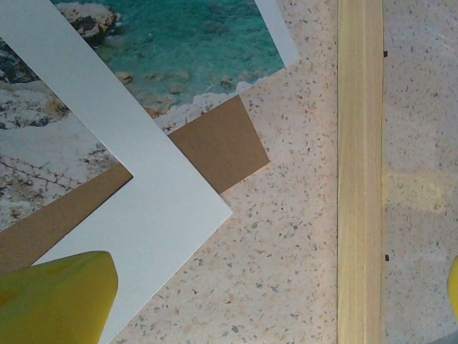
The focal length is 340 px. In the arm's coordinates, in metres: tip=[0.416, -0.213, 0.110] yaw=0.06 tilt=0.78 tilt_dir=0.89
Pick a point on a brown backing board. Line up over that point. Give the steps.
Brown backing board: pixel (220, 144)
Where the gripper would land: (179, 226)
Gap right in the picture ≈ 0.022 m
Gap up in the picture ≈ 0.044 m
Picture right, in the arm's axes = (cos(yaw), sin(yaw)) = (cos(0.06), sin(0.06)) = (0.998, 0.060)
Picture up, in the arm's axes = (-sin(yaw), cos(yaw)) = (-0.060, 0.998)
Move = gap right * picture right + gap up * picture up = 0.022 * (0.998, 0.060) + 0.044 * (-0.060, 0.998) = (0.019, 0.045) m
Goal = tip + move = (0.416, -0.213) + (0.019, 0.045) = (0.435, -0.168) m
Distance to move = sqrt(0.019^2 + 0.045^2) = 0.049 m
Lined up before the move (within 0.02 m)? 0.049 >= 0.02, so no
